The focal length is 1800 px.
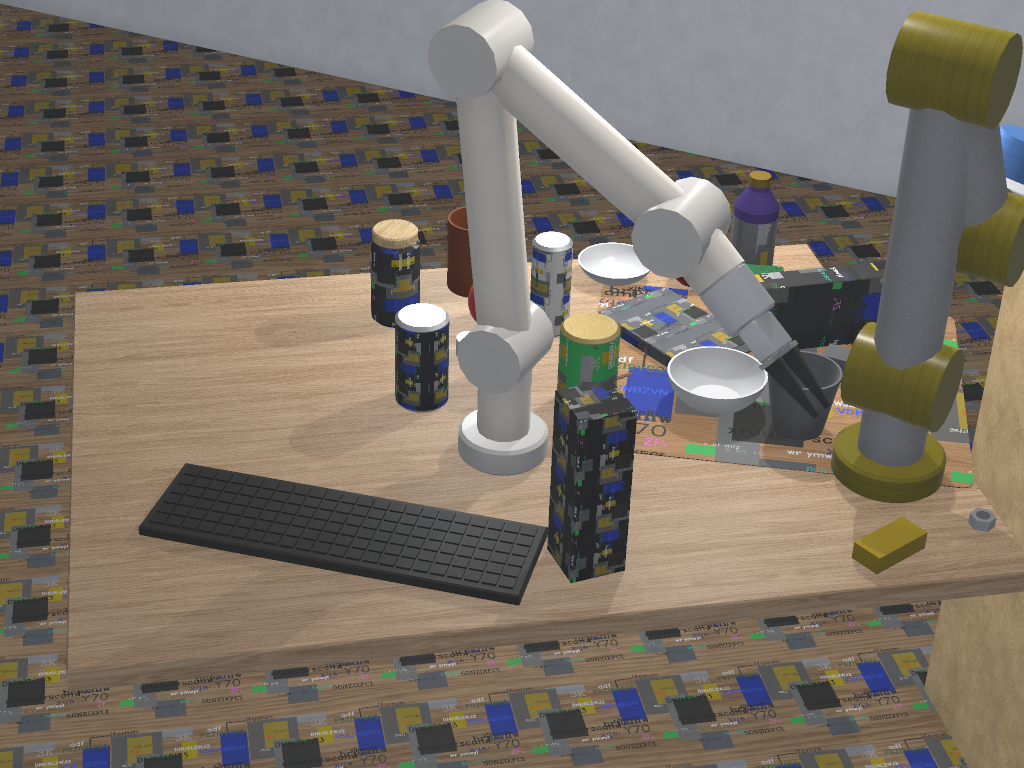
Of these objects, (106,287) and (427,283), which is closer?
(427,283)

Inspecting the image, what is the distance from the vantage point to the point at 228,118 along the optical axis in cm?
519.0

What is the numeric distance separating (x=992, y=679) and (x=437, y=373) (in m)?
1.226

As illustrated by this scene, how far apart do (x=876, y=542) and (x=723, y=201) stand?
412 millimetres

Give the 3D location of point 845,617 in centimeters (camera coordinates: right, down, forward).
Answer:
(62.1, 43.5, 335.3)

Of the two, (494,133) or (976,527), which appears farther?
(976,527)

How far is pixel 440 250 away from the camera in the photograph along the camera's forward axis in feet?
14.897

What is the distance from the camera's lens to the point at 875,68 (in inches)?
186.14

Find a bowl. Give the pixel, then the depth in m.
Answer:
[612, 264], 2.550 m

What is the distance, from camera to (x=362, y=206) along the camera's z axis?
4737 mm

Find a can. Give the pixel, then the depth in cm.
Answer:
[552,276], 233.0 cm

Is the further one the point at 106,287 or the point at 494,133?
the point at 106,287

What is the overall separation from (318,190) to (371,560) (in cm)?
297.9

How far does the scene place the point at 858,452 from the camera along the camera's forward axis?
2.109m

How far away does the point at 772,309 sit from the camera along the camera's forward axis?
7.638 ft

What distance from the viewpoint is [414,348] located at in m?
2.167

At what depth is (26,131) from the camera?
199.74 inches

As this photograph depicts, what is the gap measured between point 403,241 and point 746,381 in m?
0.475

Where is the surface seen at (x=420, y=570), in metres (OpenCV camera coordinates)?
(-0.098, 0.200, 1.927)
